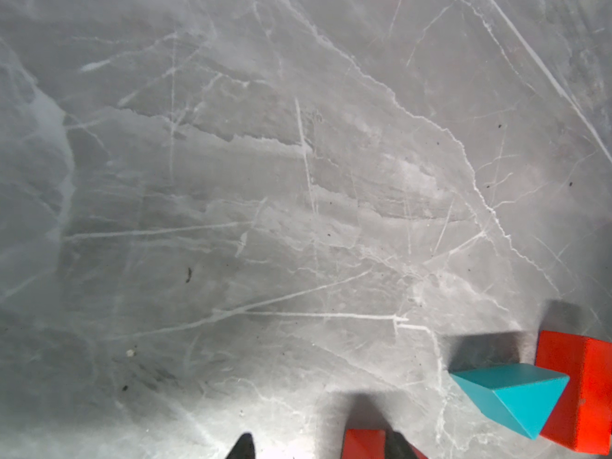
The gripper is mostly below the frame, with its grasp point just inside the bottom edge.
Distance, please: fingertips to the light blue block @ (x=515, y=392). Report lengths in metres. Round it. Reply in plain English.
Straight-line range from the fingertips to the light blue block @ (x=515, y=392): 0.11 metres.
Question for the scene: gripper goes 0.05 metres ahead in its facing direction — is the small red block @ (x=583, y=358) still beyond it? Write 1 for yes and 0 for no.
1
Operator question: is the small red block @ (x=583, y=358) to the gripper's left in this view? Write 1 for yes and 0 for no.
0
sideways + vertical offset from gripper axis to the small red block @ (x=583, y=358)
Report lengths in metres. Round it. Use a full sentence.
The sideways and vertical offset from the gripper's axis to the small red block @ (x=583, y=358) is 0.14 metres to the right and 0.03 metres down.
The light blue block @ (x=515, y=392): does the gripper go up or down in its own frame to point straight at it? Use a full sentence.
In the gripper frame, pointing straight at the light blue block @ (x=515, y=392) requires the gripper to move down.
